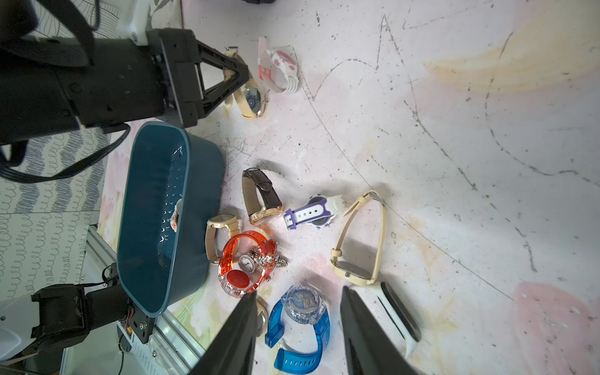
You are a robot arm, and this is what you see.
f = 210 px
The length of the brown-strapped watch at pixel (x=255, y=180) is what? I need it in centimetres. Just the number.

6.4

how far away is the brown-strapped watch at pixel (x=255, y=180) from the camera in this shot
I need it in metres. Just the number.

0.243

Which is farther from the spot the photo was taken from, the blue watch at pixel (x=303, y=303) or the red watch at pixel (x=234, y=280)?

red watch

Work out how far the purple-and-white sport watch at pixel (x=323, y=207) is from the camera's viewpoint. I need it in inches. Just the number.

7.7

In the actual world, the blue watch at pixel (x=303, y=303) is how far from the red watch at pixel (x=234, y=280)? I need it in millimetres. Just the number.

95

